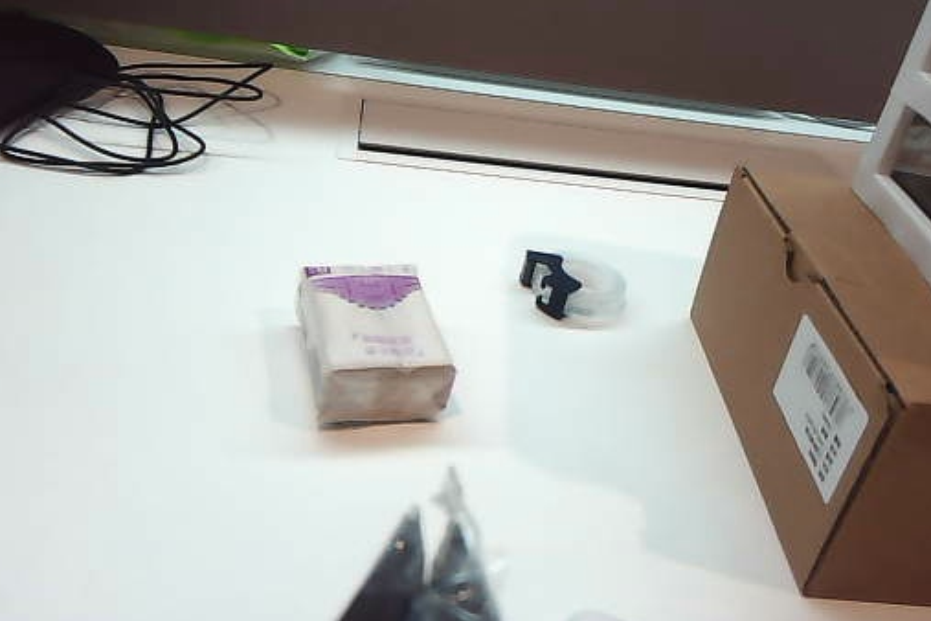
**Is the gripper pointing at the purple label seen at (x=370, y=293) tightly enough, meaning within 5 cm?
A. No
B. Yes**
A

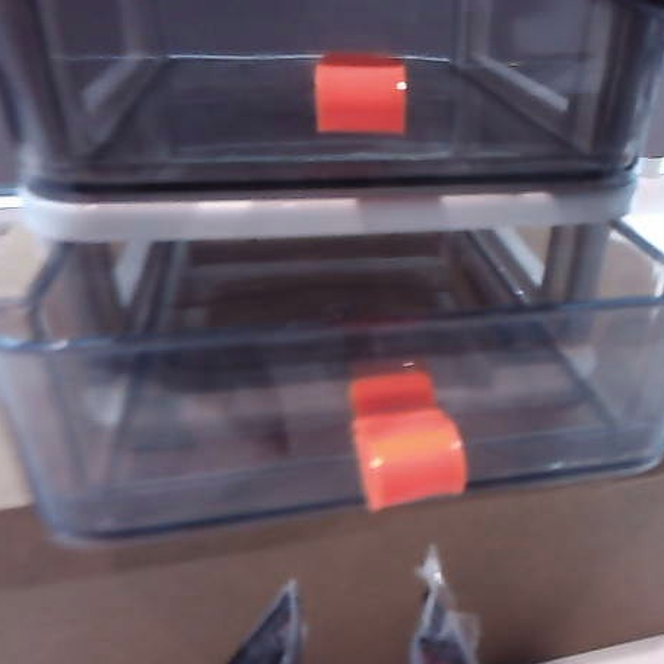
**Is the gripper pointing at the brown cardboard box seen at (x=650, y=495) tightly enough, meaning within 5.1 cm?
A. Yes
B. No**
B

